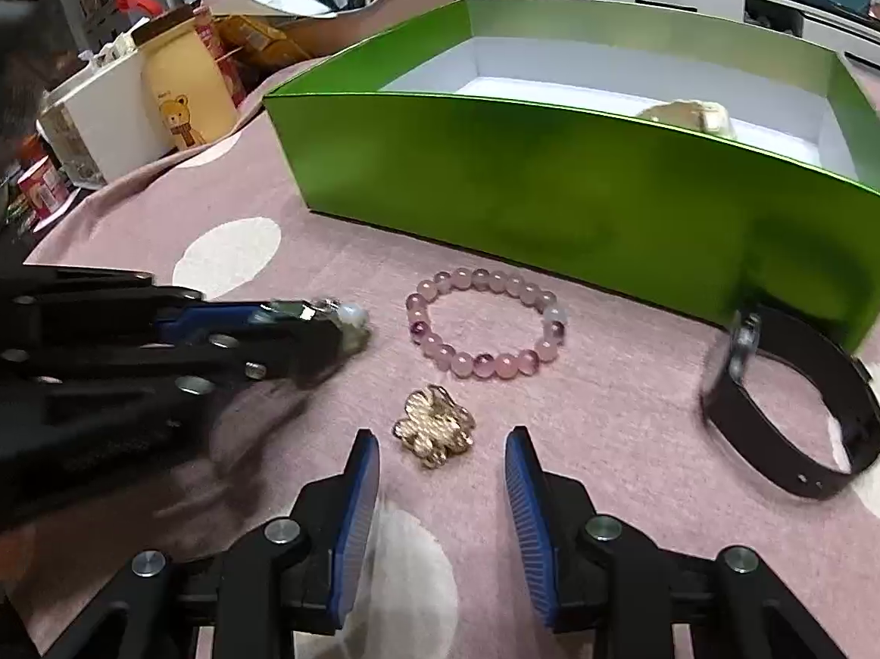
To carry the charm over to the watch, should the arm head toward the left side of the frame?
no
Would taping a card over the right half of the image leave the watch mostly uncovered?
no
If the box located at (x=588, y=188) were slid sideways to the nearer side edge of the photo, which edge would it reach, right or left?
right
